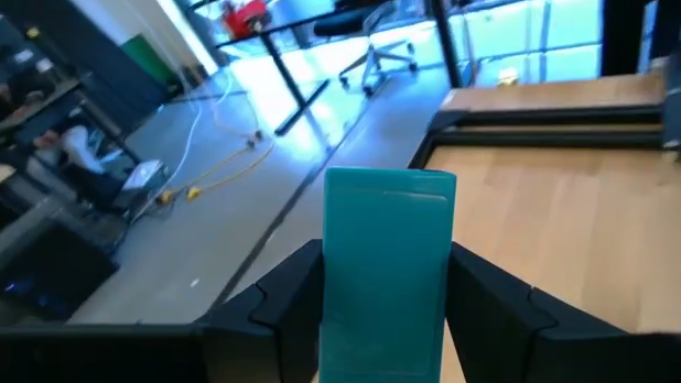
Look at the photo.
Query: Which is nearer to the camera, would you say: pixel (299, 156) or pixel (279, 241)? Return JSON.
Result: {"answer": "pixel (279, 241)"}
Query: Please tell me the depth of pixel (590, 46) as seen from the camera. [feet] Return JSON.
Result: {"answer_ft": 6.2}
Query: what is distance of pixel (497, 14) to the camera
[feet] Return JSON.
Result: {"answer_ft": 8.5}
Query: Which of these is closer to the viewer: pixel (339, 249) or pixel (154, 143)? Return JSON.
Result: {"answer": "pixel (339, 249)"}
